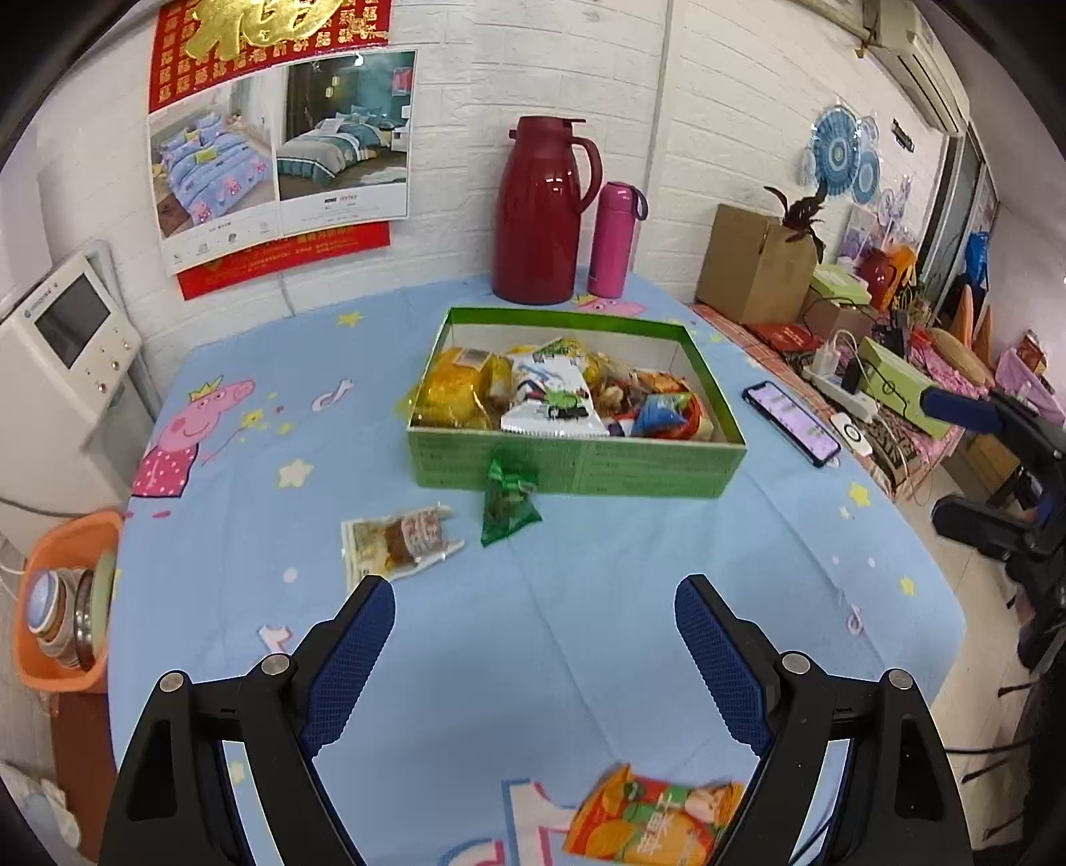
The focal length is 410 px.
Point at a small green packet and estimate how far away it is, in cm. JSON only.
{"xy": [508, 509], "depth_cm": 30.7}
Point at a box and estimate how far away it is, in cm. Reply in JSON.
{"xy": [753, 278], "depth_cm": 71.7}
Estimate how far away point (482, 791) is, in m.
0.20
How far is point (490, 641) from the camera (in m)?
0.27
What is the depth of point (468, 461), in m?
0.33
